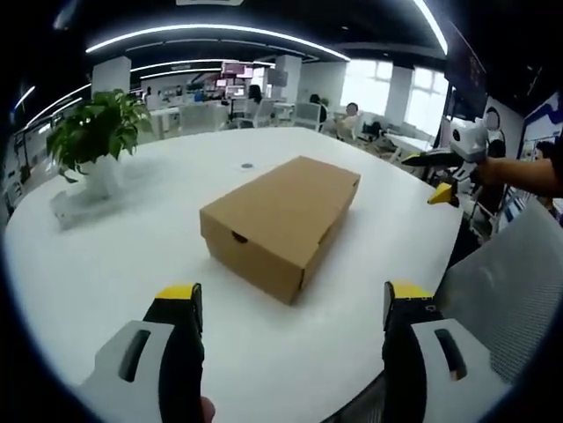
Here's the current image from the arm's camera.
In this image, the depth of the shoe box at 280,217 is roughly 23.5 centimetres.
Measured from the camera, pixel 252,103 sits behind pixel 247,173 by 192.5 centimetres.
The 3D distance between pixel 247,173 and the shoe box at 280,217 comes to 34.5 centimetres.
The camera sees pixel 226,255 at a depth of 24.3 centimetres.
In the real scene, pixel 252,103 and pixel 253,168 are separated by 239.4 centimetres, point to point.
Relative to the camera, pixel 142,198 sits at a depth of 37.2 centimetres.
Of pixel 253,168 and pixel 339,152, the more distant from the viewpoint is pixel 339,152.
